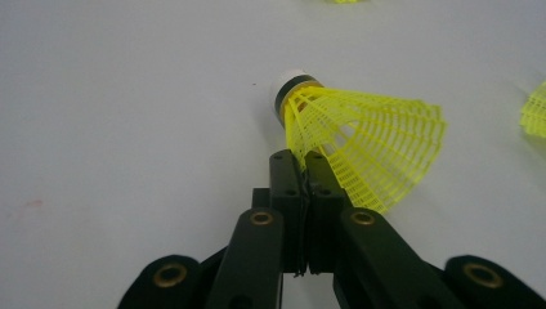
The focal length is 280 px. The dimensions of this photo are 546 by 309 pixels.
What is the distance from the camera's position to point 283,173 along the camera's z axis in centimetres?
9.0

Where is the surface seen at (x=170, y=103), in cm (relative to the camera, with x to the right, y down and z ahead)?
(-5.7, -2.8, 15.5)

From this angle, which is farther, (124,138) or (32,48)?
(32,48)

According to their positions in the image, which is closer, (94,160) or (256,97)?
(94,160)

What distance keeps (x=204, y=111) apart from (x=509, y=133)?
0.180 metres

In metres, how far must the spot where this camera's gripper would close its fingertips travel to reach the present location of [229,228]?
0.040

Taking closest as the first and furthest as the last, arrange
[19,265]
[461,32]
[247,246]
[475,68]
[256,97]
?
[247,246] → [19,265] → [256,97] → [475,68] → [461,32]

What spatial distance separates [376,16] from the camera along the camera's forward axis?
0.709ft

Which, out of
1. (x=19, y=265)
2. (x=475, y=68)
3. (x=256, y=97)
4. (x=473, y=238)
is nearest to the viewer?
(x=19, y=265)

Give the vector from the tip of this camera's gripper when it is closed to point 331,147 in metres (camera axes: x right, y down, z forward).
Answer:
(0.021, -0.010, 0.030)

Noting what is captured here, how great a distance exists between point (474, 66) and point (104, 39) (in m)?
0.250

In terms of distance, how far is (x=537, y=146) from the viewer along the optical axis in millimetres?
163

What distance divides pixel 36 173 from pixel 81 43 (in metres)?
0.092

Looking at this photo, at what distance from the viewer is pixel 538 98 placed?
0.585 feet

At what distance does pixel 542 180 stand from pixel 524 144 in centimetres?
2.3

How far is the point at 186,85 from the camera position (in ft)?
0.535

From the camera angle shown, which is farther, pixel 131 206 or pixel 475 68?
pixel 475 68

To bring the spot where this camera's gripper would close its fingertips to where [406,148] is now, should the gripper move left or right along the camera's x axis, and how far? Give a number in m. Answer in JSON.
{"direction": "right", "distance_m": 0.057}

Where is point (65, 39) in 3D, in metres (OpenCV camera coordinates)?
(-0.130, -0.072, 0.175)

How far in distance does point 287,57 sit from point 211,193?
4.12 inches

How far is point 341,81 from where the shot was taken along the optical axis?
176mm

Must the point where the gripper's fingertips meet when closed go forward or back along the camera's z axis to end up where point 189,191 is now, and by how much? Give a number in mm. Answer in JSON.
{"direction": "forward", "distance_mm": 18}

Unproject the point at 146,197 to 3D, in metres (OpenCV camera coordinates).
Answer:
(-0.057, 0.020, 0.127)

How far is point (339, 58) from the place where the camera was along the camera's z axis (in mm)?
187

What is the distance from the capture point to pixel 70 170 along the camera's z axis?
13.1 cm

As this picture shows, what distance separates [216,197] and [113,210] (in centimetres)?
4.5

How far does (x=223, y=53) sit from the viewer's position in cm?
18.0
